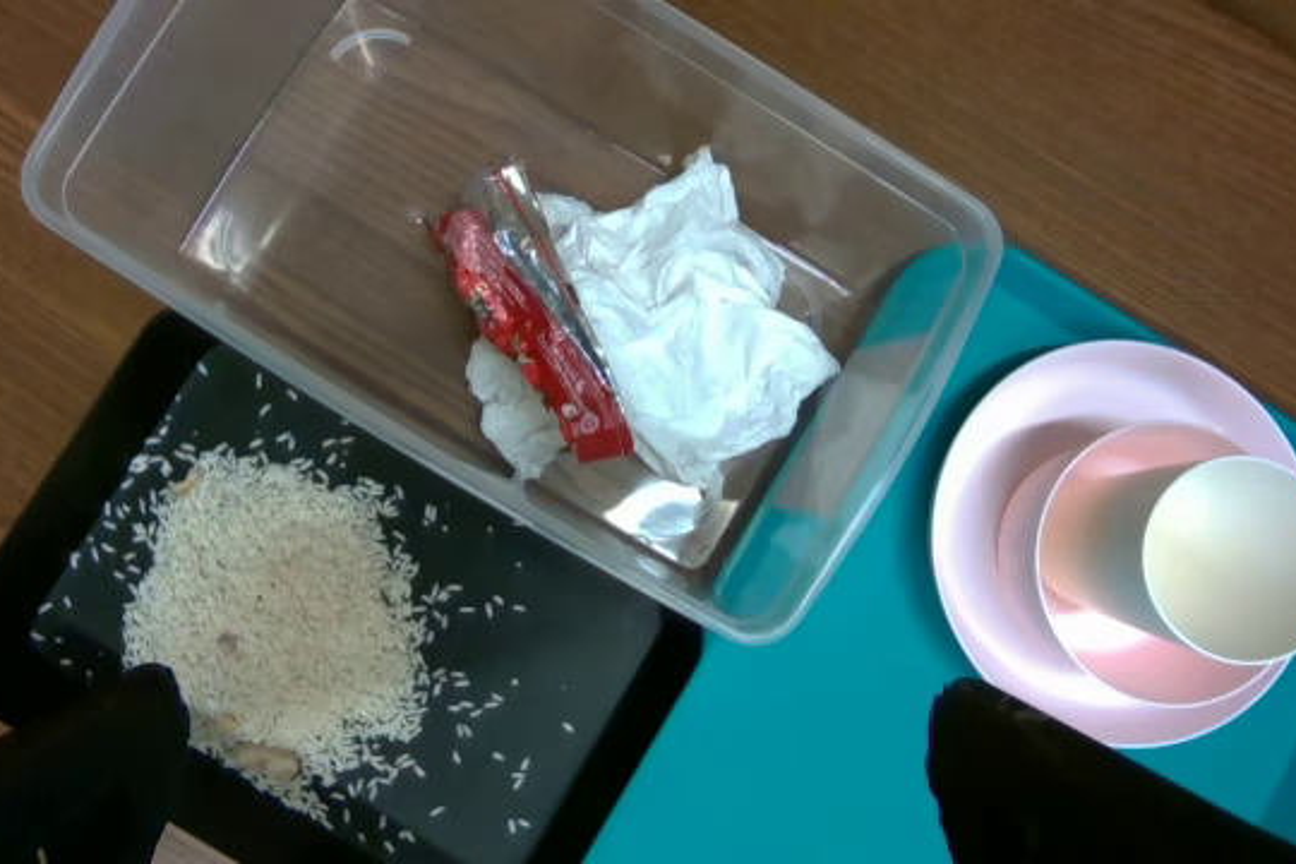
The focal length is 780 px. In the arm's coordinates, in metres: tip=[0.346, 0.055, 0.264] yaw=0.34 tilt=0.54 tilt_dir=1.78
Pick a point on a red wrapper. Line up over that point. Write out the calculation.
Red wrapper: at (514, 286)
Where the gripper would land: (516, 552)
Gap right in the image ≈ -0.004 m
Gap up in the image ≈ 0.113 m
Image right, in the arm's axes = (cos(yaw), sin(yaw)) = (cos(0.34), sin(0.34)) = (0.943, 0.333)
Image up, in the arm's axes = (-sin(yaw), cos(yaw)) = (-0.333, 0.943)
Move = gap right · image right + gap up · image up = -0.004 · (0.943, 0.333) + 0.113 · (-0.333, 0.943) = (-0.041, 0.105) m
Target = tip + move = (0.346, 0.055) + (-0.041, 0.105) = (0.305, 0.160) m
Distance to move = √((-0.041)² + 0.105²) = 0.113 m
Lined up before the move (within 0.02 m)? 0.113 ≥ 0.02, so no
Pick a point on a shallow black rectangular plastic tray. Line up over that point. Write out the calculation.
Shallow black rectangular plastic tray: at (598, 651)
Where the gripper would land: (516, 552)
Gap right in the image ≈ 0.039 m
Gap up in the image ≈ -0.046 m
Image right, in the arm's axes = (cos(yaw), sin(yaw)) = (cos(0.34), sin(0.34)) = (0.943, 0.333)
Image up, in the arm's axes = (-sin(yaw), cos(yaw)) = (-0.333, 0.943)
Move = gap right · image right + gap up · image up = 0.039 · (0.943, 0.333) + (-0.046) · (-0.333, 0.943) = (0.052, -0.030) m
Target = tip + move = (0.346, 0.055) + (0.052, -0.030) = (0.398, 0.025) m
Distance to move = √(0.052² + (-0.030)²) = 0.060 m
Lined up before the move (within 0.02 m)? 0.060 ≥ 0.02, so no
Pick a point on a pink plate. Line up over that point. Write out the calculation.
Pink plate: at (1095, 387)
Where the gripper would land: (516, 552)
Gap right in the image ≈ 0.277 m
Gap up in the image ≈ 0.080 m
Image right, in the arm's axes = (cos(yaw), sin(yaw)) = (cos(0.34), sin(0.34)) = (0.943, 0.333)
Image up, in the arm's axes = (-sin(yaw), cos(yaw)) = (-0.333, 0.943)
Move = gap right · image right + gap up · image up = 0.277 · (0.943, 0.333) + 0.080 · (-0.333, 0.943) = (0.235, 0.168) m
Target = tip + move = (0.346, 0.055) + (0.235, 0.168) = (0.581, 0.223) m
Distance to move = √(0.235² + 0.168²) = 0.289 m
Lined up before the move (within 0.02 m)? 0.289 ≥ 0.02, so no
